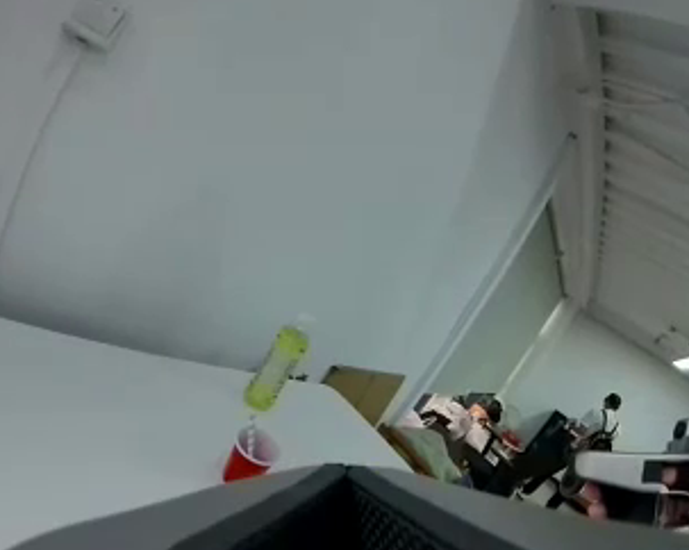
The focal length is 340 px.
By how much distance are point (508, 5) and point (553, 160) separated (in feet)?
3.443

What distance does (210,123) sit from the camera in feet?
1.964

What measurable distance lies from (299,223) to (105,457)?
63.9 cm

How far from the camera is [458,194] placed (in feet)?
4.082

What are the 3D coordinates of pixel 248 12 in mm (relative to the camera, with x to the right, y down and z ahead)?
(-172, -484, 542)

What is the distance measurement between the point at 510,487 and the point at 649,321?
335.2 centimetres

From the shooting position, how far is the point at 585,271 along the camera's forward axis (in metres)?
3.557

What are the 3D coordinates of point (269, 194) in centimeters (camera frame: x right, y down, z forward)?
(-16.6, -18.1, 74.9)

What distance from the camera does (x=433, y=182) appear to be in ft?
3.645

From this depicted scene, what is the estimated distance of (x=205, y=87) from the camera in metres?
0.562

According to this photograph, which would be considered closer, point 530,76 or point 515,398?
point 530,76

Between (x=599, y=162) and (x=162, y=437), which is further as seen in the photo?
(x=599, y=162)

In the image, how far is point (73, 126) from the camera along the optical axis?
0.447 metres

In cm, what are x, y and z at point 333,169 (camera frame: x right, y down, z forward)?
(-2.8, -26.1, 83.0)

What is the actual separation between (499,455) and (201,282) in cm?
327.1

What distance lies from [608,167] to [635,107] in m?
0.922

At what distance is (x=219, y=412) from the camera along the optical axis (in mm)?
554

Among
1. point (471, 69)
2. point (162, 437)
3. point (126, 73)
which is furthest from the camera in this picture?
point (471, 69)

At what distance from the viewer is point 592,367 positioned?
14.884 feet

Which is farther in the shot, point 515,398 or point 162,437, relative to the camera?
point 515,398

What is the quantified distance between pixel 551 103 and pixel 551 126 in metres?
0.135

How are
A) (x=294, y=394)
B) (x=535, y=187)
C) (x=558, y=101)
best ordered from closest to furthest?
(x=294, y=394)
(x=558, y=101)
(x=535, y=187)

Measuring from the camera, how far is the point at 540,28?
1.107 m
